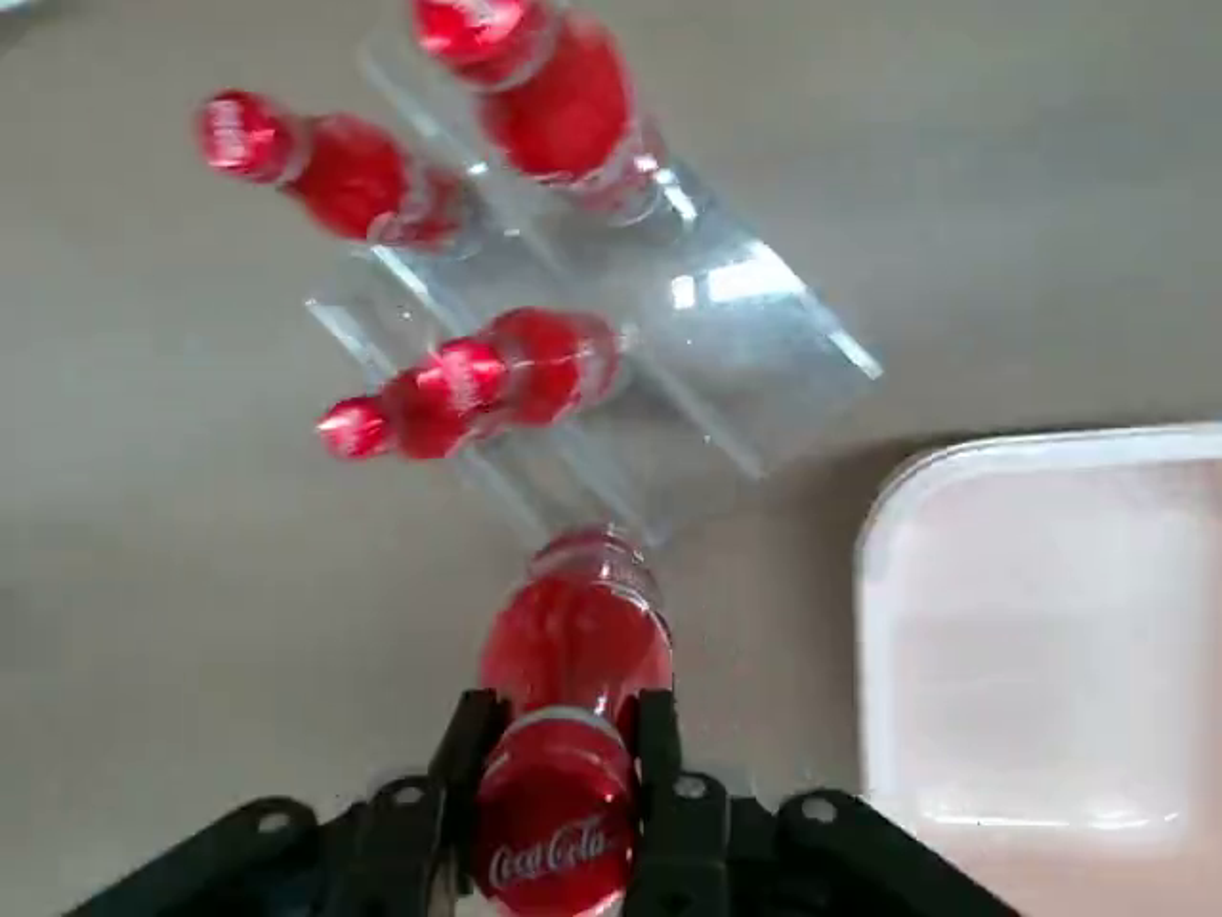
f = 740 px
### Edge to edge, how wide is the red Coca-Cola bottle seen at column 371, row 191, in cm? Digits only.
4.3

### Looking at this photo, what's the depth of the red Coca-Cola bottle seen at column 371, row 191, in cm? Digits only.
30.9

